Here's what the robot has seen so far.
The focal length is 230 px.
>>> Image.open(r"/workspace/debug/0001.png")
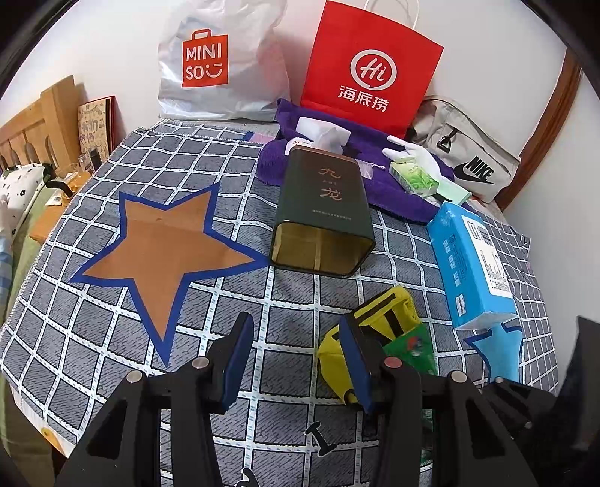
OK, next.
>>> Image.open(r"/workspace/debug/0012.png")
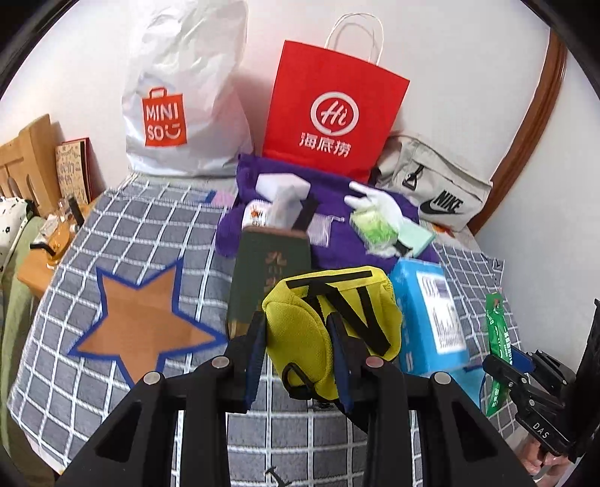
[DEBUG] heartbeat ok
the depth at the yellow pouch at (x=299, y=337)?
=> 10.8 cm.
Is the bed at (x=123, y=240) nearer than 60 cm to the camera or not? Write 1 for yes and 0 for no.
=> 1
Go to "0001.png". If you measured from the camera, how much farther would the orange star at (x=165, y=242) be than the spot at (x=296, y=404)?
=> 4.9 cm.
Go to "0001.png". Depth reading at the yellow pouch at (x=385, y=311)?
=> 18.5 cm.
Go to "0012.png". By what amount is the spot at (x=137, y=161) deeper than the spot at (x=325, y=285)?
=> 20.1 cm.
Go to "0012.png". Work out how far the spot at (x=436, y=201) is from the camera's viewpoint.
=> 44.5 cm.
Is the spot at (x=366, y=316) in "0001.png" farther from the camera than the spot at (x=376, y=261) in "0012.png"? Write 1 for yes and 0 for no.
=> 0
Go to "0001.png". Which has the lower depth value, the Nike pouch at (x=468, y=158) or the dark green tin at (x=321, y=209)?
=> The dark green tin.
